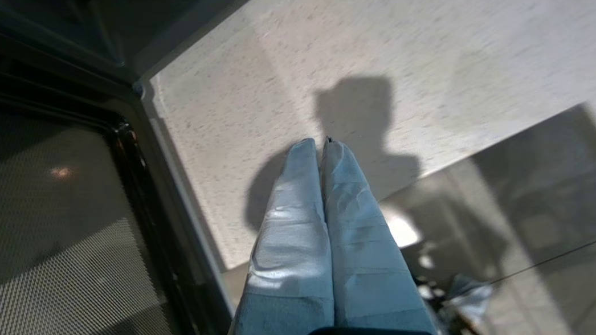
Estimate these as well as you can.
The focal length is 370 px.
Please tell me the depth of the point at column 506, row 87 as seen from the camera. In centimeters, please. 31.9
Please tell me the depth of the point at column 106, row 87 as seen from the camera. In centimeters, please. 35.7
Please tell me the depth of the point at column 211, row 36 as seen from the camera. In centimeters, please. 38.5
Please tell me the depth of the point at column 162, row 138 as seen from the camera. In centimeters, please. 39.1
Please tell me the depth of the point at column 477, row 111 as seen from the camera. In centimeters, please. 32.2
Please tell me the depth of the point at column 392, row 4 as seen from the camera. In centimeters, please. 34.5
